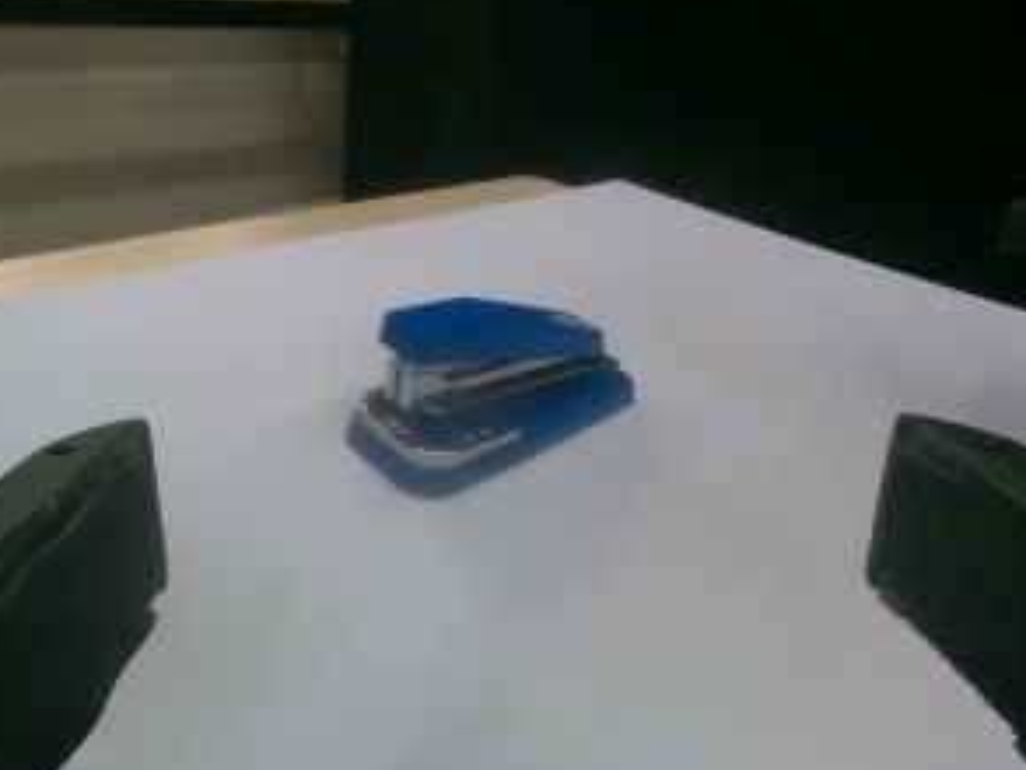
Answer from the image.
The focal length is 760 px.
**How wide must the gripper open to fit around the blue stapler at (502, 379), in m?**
0.070 m

